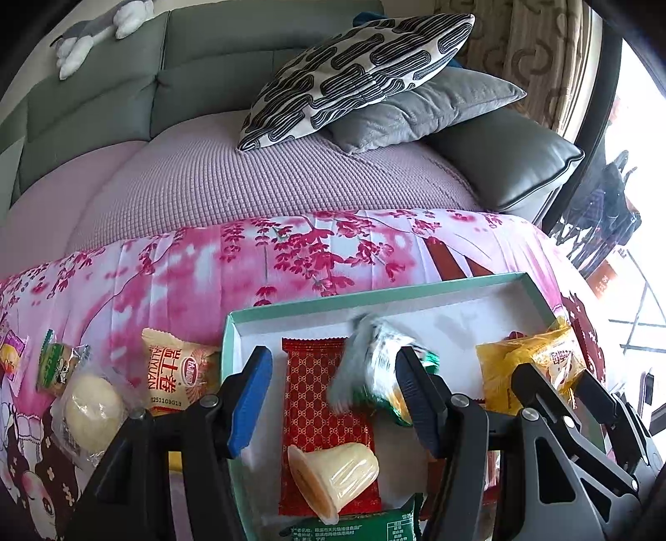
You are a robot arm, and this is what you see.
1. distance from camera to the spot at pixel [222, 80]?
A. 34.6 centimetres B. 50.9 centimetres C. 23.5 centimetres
B.
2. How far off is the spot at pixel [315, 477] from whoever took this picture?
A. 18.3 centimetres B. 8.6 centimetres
B.
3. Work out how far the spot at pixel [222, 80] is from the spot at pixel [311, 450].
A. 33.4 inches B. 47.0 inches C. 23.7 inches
A.
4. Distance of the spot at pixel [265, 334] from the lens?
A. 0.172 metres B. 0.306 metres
A.
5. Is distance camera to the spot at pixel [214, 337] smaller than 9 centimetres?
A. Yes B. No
B.
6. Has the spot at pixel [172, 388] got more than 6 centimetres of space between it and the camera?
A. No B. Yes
B.
